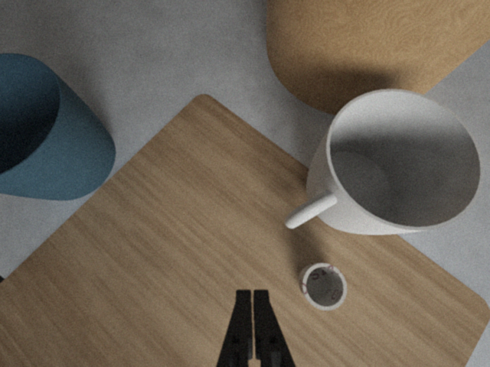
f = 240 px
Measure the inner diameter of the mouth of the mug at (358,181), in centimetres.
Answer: Around 8.5 cm
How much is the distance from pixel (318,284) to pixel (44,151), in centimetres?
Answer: Around 21.9 cm
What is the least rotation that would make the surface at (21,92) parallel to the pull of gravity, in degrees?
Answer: Around 4°
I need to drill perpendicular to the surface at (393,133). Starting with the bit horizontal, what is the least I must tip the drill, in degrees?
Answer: Around 4°
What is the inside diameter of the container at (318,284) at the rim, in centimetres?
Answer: Around 2.7 cm
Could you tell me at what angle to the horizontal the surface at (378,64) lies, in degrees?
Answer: Around 88°
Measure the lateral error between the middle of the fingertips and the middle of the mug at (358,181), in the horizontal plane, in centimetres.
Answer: Around 11.6 cm
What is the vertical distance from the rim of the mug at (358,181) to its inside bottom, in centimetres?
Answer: Around 8.1 cm
